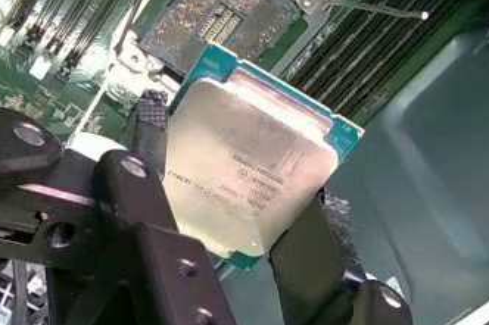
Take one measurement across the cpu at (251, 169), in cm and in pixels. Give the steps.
True span ≈ 4.2 cm
Edge pixels: (168, 120), (307, 202)
Span in pixels = √((307 − 168)² + (202 − 120)²) = 161 px
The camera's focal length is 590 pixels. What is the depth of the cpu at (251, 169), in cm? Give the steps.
Distance = focal length × true span ÷ span in pixels = 590 × 4.2 ÷ 161 = 15.4 cm
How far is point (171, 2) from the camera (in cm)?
26.5
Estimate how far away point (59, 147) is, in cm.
11.1
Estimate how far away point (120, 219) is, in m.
0.096
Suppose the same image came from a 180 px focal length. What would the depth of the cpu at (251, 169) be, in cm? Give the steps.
Distance = focal length × true span ÷ span in pixels = 180 × 4.2 ÷ 161 = 4.7 cm
